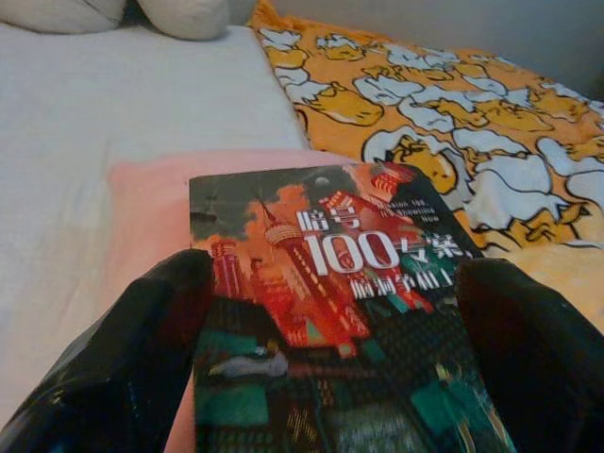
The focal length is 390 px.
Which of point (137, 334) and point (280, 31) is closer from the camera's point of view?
point (137, 334)

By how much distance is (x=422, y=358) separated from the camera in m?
0.157

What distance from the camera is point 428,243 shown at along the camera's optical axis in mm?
205

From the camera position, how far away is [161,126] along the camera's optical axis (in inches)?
21.33

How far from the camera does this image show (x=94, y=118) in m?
0.535

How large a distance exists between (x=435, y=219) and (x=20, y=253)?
34.2 cm

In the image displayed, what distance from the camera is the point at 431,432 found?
13.5 centimetres

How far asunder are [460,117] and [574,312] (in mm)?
714

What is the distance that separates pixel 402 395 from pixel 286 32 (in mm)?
982

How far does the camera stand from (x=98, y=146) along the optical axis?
1.576 feet

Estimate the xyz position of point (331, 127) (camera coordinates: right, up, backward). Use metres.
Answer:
(0.043, 0.153, -0.593)

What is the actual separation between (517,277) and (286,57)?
2.763ft

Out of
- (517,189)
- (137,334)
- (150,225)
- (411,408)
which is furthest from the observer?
(517,189)

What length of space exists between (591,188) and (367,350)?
1.825ft

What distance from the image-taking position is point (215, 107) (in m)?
0.613

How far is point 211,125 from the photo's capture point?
56.5cm

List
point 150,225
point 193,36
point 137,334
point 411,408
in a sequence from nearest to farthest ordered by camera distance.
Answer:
point 137,334
point 411,408
point 150,225
point 193,36

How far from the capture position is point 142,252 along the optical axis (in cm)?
21.8

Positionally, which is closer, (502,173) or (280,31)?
(502,173)

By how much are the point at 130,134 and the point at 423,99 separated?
21.20 inches

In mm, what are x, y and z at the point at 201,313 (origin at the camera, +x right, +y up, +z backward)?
(-25, -21, -94)

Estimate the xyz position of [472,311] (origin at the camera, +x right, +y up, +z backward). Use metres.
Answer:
(0.041, -0.021, -0.094)

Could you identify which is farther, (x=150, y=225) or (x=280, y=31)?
(x=280, y=31)
